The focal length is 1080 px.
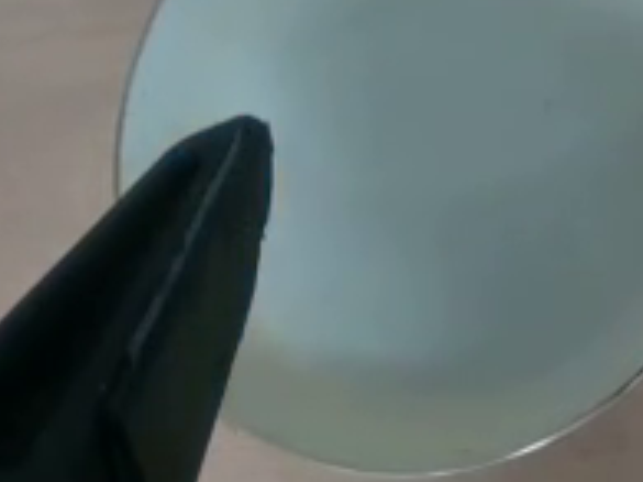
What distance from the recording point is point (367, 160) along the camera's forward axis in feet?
0.859

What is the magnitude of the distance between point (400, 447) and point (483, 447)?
0.057ft

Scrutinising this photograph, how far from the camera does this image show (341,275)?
25.4cm

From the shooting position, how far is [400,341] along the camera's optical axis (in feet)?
0.795

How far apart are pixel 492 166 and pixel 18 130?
0.150 metres

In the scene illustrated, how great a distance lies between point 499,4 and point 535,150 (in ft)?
0.122

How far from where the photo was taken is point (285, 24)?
26.9 cm

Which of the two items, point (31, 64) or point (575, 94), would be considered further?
point (31, 64)

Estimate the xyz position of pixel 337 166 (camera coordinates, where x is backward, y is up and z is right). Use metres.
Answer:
(-0.263, 0.018, 0.005)

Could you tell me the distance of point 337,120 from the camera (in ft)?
0.872

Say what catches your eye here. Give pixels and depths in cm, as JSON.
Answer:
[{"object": "dish", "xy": [443, 127], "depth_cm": 25.6}]

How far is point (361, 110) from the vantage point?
26.5cm

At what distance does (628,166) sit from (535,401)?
5.6 cm

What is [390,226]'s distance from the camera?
0.839 feet

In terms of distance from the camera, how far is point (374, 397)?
0.233m

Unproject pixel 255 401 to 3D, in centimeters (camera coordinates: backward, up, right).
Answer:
(-23.2, -3.2, -1.2)
